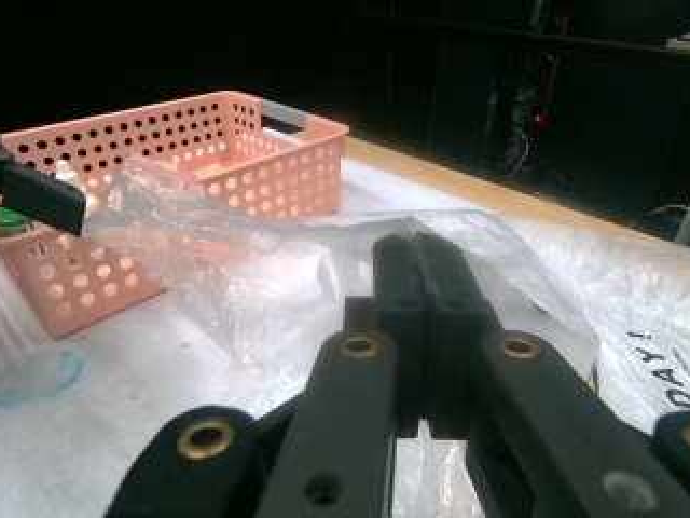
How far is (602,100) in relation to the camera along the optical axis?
5.555 feet

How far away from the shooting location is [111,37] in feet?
3.180

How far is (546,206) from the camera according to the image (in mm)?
487

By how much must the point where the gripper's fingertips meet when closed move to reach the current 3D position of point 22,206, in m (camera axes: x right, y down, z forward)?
(-0.177, -0.033, 0.133)

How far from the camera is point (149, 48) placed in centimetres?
103.6

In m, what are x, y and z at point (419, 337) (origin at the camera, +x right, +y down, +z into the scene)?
(0.013, 0.013, 0.080)

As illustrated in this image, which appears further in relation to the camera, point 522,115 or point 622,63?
point 522,115

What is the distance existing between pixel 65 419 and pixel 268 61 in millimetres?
1206

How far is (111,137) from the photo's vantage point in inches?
18.95

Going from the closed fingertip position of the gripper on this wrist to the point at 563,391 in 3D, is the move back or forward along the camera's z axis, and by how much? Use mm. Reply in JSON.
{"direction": "back", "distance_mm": 53}

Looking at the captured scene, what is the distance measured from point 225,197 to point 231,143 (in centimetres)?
22.4

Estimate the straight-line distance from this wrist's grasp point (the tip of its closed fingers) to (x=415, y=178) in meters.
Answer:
0.453

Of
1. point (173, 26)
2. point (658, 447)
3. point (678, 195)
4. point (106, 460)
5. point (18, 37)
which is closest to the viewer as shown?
point (658, 447)

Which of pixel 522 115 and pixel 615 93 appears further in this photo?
pixel 522 115

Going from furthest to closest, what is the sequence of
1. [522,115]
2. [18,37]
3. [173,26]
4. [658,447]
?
1. [522,115]
2. [173,26]
3. [18,37]
4. [658,447]

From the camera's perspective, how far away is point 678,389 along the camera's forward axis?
0.253 meters

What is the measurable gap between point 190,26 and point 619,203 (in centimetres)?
154.9

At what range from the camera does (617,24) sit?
1680mm

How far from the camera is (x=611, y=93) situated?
5.432 feet

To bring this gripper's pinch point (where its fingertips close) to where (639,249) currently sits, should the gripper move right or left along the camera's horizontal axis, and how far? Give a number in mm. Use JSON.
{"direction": "right", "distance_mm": 190}

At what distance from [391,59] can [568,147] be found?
0.907 meters

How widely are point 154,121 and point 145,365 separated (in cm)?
31.7

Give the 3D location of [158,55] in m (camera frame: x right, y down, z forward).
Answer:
(-0.409, -0.449, 1.054)

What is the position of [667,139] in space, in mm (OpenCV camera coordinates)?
(1069, -397, 1480)

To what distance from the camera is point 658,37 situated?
1588 millimetres

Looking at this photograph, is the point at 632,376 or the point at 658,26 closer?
the point at 632,376

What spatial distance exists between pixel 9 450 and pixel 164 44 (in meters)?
1.011
